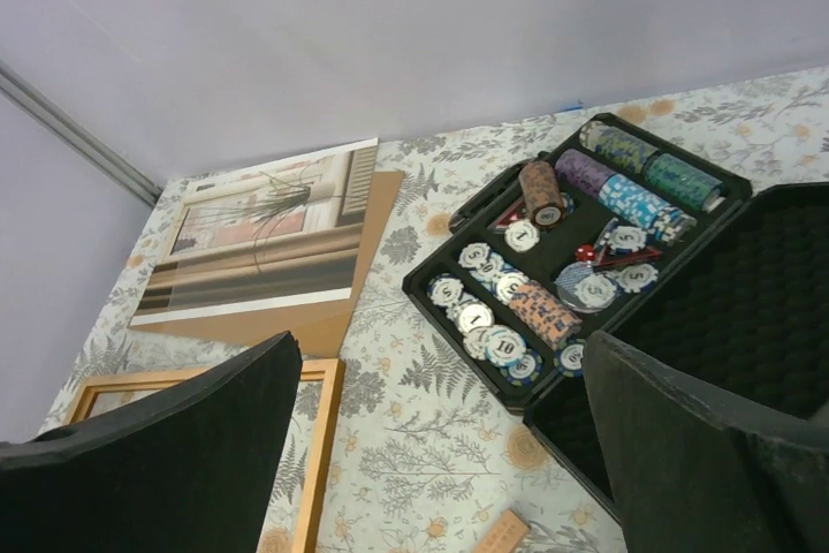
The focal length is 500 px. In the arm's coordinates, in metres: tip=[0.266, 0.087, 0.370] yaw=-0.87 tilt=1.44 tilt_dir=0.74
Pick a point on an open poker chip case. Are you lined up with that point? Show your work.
Open poker chip case: at (755, 300)
Going straight down, the gripper lands at: (582, 509)
Error right in the image ≈ 0.163 m
Error up in the image ≈ 0.127 m
Image right, in the arm's axes = (cos(yaw), sin(yaw)) = (cos(-0.87), sin(-0.87)) = (0.645, -0.764)
Image up, in the arm's axes = (-sin(yaw), cos(yaw)) = (0.764, 0.645)
Move = error right × image right + error up × image up = 0.163 × (0.645, -0.764) + 0.127 × (0.764, 0.645) = (0.202, -0.043) m
New position = tip + move = (0.266, 0.087) + (0.202, -0.043) = (0.468, 0.044) m
Length of the move = √(0.202² + (-0.043)²) = 0.207 m
Lined up (within 0.02 m)? 0.207 ≥ 0.02, so no
